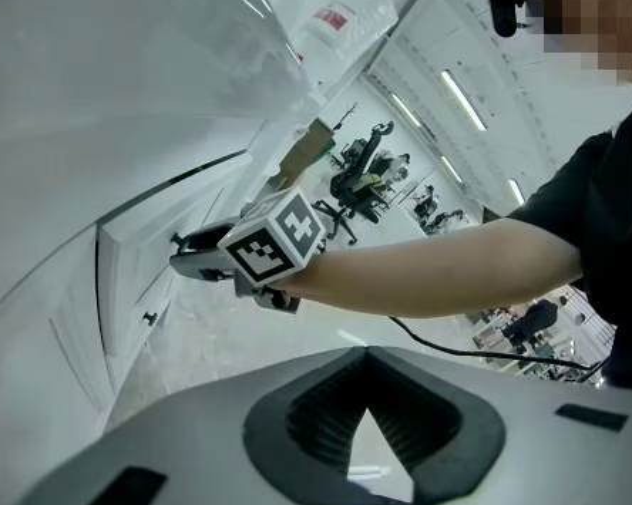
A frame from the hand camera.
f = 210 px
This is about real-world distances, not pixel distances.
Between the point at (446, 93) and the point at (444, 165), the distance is 82 inches.
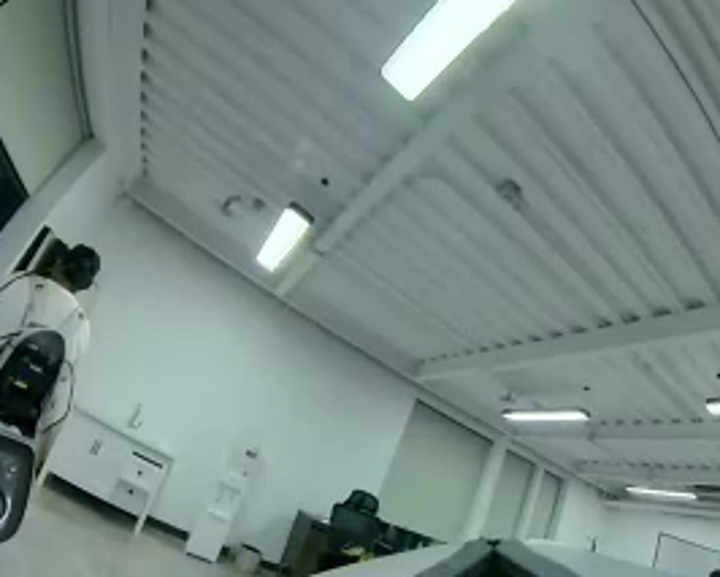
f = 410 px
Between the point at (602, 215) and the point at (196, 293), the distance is 165 inches.
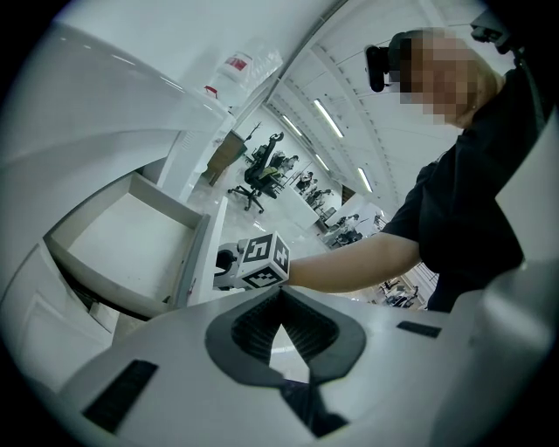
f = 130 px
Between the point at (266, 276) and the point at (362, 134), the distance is 162 inches.
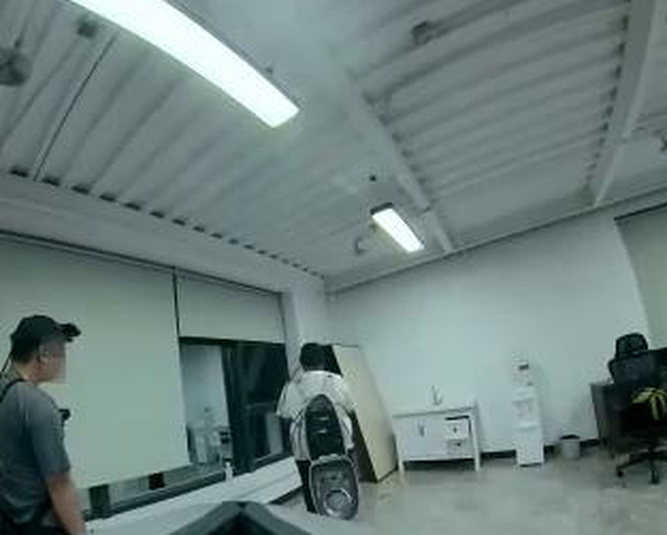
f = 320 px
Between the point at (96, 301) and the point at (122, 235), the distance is 25 inches.
